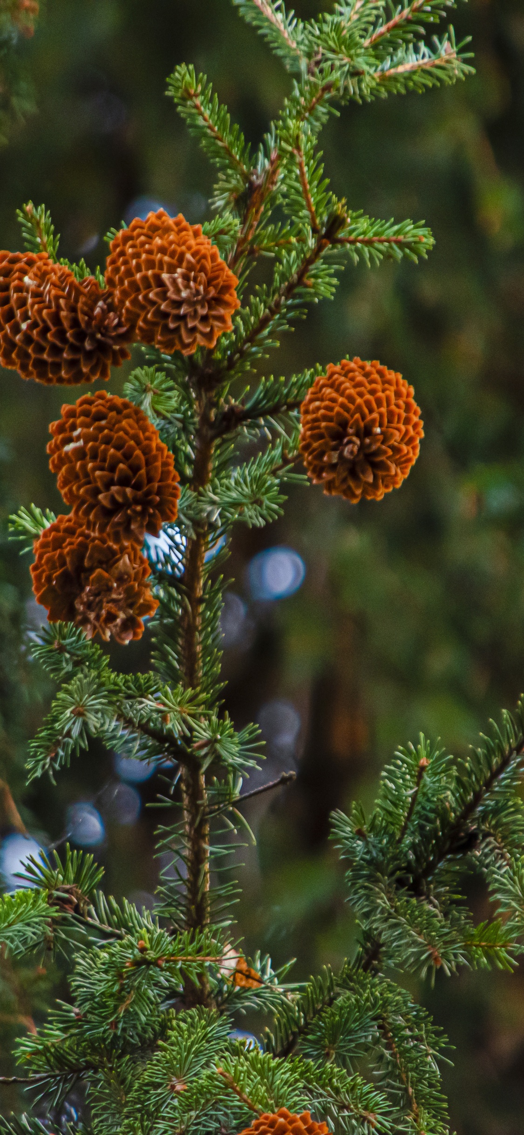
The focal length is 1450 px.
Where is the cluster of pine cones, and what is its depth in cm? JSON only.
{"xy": [103, 518], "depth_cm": 49.1}
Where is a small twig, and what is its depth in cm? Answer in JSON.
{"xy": [255, 208], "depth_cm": 54.1}
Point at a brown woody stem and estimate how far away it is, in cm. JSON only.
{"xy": [194, 679], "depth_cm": 52.1}
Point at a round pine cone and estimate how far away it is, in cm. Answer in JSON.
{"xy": [113, 468], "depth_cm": 49.0}
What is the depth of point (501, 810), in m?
0.503
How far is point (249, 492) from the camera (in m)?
0.513
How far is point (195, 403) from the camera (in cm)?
53.8
